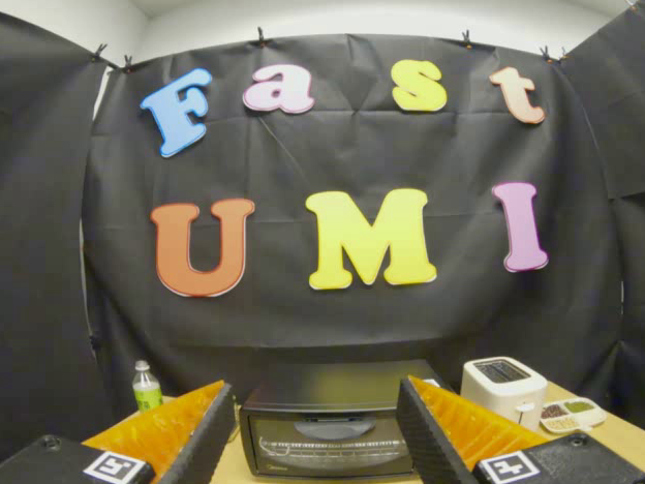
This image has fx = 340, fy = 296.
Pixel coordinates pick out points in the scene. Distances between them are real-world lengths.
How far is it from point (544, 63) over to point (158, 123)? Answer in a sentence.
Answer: They're about 1.621 m apart.
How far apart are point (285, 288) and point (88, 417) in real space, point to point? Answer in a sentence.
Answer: The distance is about 0.782 m.
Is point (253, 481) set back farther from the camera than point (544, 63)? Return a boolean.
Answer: False
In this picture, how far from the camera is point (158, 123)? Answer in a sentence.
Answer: I'd say 1.003 m.
